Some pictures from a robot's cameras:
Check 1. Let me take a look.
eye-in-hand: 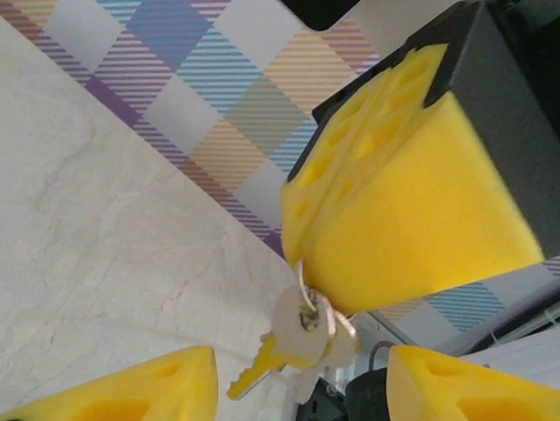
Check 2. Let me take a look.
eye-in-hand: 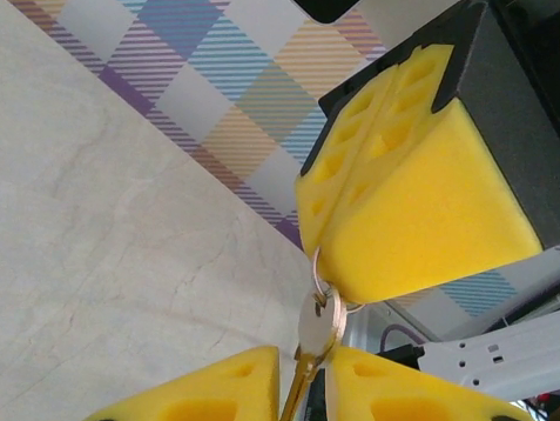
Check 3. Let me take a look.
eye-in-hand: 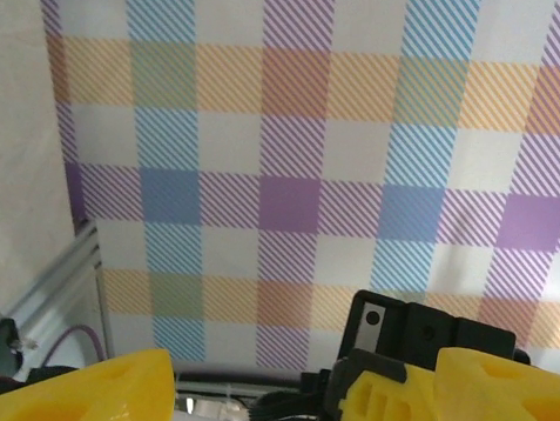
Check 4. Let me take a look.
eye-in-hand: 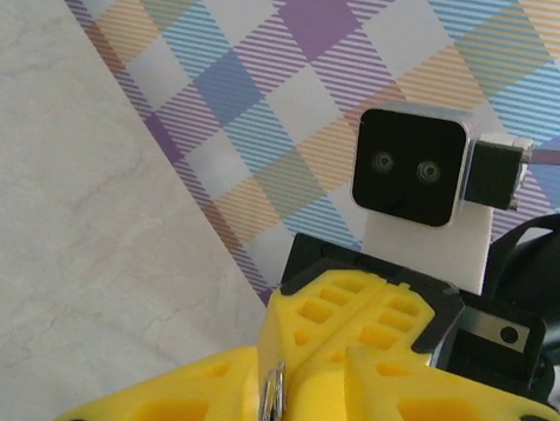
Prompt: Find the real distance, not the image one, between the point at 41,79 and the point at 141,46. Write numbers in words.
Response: twenty centimetres

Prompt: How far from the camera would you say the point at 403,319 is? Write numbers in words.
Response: fourteen centimetres

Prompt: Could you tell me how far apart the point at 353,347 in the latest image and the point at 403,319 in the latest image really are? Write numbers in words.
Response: five centimetres

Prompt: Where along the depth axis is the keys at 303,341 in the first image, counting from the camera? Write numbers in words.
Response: eight centimetres

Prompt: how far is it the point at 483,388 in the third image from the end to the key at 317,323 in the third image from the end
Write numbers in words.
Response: thirty-five centimetres

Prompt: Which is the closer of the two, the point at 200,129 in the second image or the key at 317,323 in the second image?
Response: the key at 317,323 in the second image

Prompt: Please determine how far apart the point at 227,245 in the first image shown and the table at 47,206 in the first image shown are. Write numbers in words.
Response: twenty-three centimetres

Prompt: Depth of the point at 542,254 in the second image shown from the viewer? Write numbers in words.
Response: sixty-eight centimetres

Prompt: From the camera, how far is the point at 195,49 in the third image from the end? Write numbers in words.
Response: sixty-three centimetres

